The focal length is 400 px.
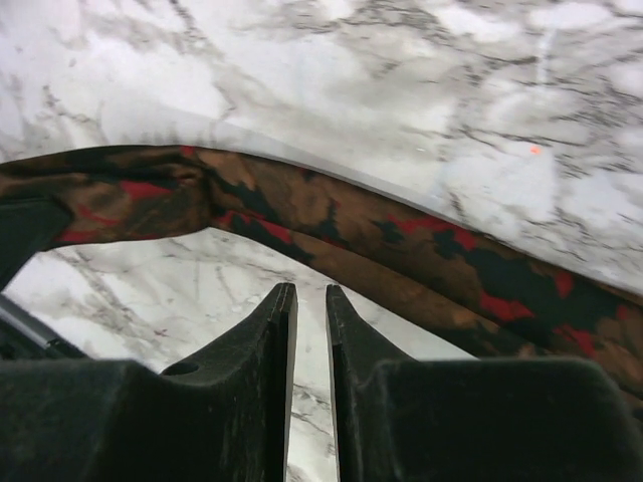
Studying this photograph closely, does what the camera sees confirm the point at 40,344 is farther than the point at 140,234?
Yes

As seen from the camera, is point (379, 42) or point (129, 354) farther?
point (129, 354)

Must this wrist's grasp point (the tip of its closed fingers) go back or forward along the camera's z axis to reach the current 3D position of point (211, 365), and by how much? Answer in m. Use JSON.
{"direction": "back", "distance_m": 0.075}

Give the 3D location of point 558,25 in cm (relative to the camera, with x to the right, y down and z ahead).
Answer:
(8.0, -7.5, 13.4)

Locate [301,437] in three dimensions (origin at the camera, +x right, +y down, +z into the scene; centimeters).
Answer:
(-1.5, 12.6, 25.4)

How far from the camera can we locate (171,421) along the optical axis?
41 mm

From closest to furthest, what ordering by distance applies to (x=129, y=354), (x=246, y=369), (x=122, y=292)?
(x=246, y=369)
(x=122, y=292)
(x=129, y=354)

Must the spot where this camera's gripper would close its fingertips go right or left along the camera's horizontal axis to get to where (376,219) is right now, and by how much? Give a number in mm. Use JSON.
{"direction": "right", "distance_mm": 29}

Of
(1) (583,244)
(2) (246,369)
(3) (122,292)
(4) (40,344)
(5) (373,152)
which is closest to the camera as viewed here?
(2) (246,369)

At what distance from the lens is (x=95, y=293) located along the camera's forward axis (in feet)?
1.022

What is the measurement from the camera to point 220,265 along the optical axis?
24.0cm

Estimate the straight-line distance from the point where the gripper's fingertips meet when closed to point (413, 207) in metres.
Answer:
0.064

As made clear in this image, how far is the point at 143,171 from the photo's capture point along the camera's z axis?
0.180 metres

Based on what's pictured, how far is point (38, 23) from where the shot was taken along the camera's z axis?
9.77 inches

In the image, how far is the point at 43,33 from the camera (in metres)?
0.249

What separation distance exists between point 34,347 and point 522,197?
0.448 metres

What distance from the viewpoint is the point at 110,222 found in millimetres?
174

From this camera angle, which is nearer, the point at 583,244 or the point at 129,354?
the point at 583,244

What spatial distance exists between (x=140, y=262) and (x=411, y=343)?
19.3cm

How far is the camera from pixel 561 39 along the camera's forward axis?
135 mm

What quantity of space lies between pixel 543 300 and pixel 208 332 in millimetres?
201

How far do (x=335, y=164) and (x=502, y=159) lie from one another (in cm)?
7.3

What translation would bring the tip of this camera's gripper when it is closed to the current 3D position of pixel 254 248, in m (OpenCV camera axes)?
(-0.034, -0.017, 0.075)

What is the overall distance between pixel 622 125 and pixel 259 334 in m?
0.140

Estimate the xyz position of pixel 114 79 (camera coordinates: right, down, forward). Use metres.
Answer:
(-0.126, -0.098, 0.234)

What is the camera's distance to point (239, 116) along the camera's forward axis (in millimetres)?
202

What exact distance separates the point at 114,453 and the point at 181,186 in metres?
0.166
